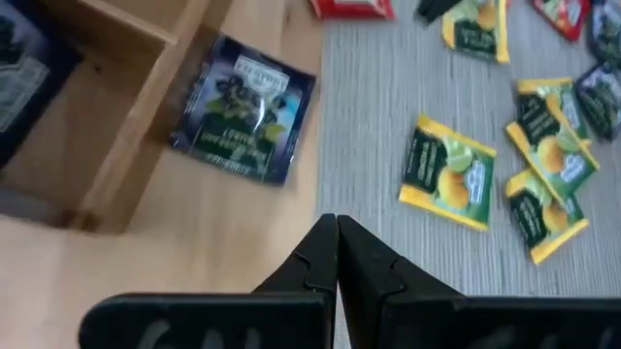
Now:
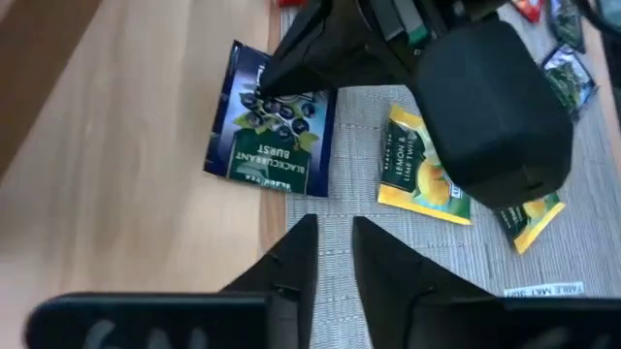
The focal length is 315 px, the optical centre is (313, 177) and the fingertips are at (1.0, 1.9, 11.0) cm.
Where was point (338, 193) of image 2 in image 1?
[364, 192]
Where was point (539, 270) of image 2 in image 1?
[555, 282]
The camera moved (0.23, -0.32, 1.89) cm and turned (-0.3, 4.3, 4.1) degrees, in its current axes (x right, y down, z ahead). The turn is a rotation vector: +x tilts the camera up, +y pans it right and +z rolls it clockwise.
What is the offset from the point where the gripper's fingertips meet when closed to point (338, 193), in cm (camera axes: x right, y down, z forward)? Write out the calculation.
In image 1: (364, 192)
Lens distortion: small
Without the rotation = (364, 192) rotated by (0.3, -4.3, -4.1) degrees = (341, 187)
Shift in y = 187 - 193 = -6 px, too small to triangulate
Depth by eye ≈ 17.8 cm
Right of the camera = (x - centre x) × depth / focal length = (338 - 313) × 17.8 / 315 = 1.4 cm
Down from the camera = (y - centre y) × depth / focal length = (193 - 177) × 17.8 / 315 = 0.9 cm
Offset = (right, down, depth) - fingertips = (1.4, 0.9, 17.8) - (1.0, 1.9, 11.0) = (0.4, -1.0, 6.8) cm
Would the fingertips close on that exact spot? no
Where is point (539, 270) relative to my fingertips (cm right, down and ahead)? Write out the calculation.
In image 1: (555, 282)
Lens distortion: small
Without the rotation = (555, 282) rotated by (0.3, -4.3, -4.1) degrees = (525, 259)
Shift in x = 525 - 539 = -14 px
Pixels from centre = 525 - 313 = 212 px
Depth = (focal length × move right - pixels from centre × move ahead) / shift = (315 × 0.23 - 212 × 1.89) / (-14) = (72.45 - 400.68) / (-14) = -328.23 / (-14) = 23.4 cm
Right of the camera ≈ 17.0 cm
Down from the camera ≈ 7.0 cm
Offset = (right, down, depth) - fingertips = (17.0, 7.0, 23.4) - (1.0, 1.9, 11.0) = (16.0, 5.1, 12.4) cm
Would the fingertips close on that exact spot? no
